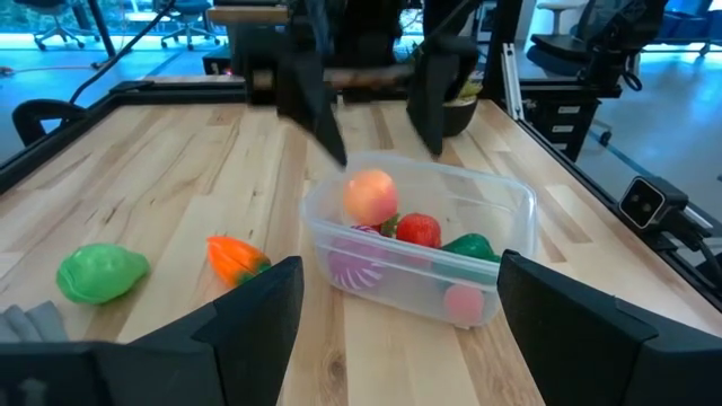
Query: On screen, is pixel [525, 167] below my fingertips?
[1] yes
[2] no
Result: [2]
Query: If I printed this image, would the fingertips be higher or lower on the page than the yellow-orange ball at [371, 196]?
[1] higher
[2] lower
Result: [2]
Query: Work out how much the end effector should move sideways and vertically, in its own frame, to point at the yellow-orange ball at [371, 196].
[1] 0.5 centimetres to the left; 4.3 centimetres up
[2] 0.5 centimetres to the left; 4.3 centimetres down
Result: [2]
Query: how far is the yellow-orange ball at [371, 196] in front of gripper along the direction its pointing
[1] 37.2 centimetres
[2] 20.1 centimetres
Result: [2]
